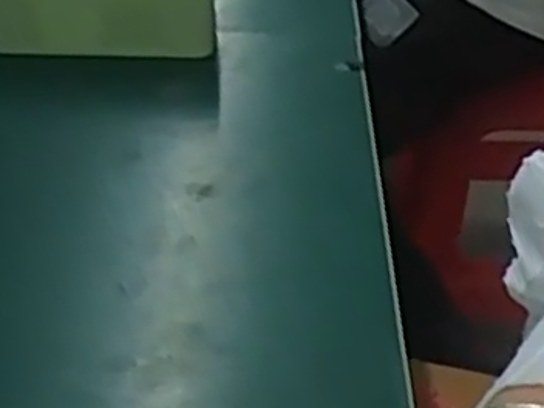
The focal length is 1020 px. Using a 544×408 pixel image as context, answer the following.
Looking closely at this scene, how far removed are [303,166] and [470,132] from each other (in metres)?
0.767

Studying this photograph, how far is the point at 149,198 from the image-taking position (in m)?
0.497

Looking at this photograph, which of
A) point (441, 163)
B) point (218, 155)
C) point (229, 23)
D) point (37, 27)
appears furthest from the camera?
point (441, 163)

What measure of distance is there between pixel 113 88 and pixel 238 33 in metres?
0.102

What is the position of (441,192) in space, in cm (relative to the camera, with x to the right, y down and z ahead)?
(22.3, -1.6, 133.7)

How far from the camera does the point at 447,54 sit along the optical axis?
3.856 ft

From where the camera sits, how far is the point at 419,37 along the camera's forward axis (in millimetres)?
1154

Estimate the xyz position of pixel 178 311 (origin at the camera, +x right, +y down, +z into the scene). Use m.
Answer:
(-0.038, 0.044, 0.424)

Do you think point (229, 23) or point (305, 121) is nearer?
point (305, 121)

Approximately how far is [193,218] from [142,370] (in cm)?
10.6

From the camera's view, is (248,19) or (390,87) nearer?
(248,19)

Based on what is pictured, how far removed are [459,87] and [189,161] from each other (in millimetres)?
733

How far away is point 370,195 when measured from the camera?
508mm

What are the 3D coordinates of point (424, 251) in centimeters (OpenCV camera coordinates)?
(20.8, 6.4, 138.4)

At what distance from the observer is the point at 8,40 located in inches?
24.47

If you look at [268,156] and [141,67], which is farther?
[141,67]

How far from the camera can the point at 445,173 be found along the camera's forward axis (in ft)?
4.300

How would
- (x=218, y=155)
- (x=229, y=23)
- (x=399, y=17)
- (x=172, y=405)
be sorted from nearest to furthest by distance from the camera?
(x=172, y=405) < (x=218, y=155) < (x=229, y=23) < (x=399, y=17)

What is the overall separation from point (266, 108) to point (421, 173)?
2.375ft

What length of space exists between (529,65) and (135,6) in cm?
70.9

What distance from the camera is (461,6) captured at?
3.745ft

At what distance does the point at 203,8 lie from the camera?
0.615 m

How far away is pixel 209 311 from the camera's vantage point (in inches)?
16.67
